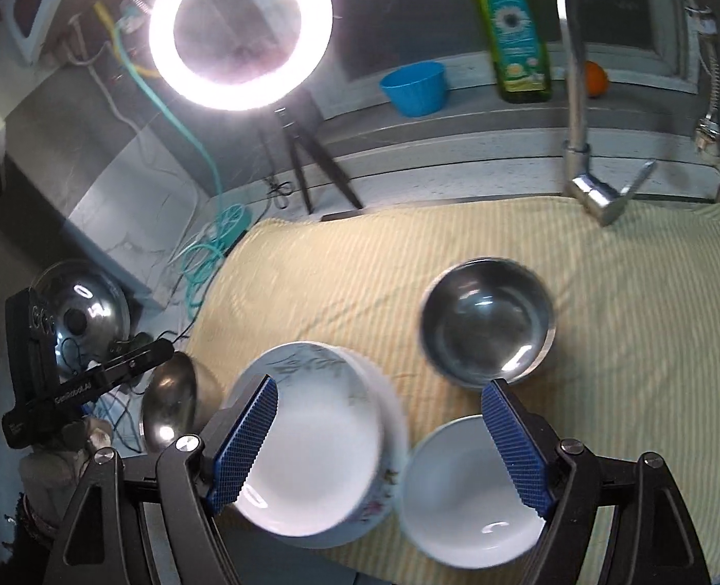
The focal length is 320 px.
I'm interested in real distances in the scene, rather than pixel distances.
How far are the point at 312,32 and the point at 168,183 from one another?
544mm

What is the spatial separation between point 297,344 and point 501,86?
1.508ft

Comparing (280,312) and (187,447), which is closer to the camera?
(187,447)

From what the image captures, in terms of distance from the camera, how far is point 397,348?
0.31 meters

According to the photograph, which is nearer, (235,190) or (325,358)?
(325,358)

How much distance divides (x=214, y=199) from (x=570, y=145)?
0.80m

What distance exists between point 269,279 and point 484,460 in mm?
375

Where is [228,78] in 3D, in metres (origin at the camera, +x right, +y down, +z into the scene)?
(-0.194, -0.307, 0.353)

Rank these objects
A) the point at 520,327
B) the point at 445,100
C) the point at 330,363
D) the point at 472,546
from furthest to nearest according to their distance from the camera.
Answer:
the point at 445,100 > the point at 330,363 > the point at 520,327 > the point at 472,546

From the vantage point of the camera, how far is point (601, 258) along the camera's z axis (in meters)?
0.26

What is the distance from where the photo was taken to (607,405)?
19.3 cm

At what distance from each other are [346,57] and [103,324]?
813 millimetres

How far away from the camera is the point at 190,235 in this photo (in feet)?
2.31

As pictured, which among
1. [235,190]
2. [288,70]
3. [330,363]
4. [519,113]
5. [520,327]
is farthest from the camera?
[235,190]

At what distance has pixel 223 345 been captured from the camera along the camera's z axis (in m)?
0.43

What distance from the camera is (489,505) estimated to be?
0.621ft

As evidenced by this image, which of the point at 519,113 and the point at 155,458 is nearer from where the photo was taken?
the point at 155,458

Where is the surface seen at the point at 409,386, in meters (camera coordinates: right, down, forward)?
(0.046, 0.088, 0.286)

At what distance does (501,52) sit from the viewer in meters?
0.32

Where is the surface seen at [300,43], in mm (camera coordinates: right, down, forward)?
(-80, -312, 304)

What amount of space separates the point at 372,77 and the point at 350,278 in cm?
41.7

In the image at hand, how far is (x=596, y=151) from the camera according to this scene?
1.188 feet

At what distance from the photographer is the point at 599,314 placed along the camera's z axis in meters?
0.23
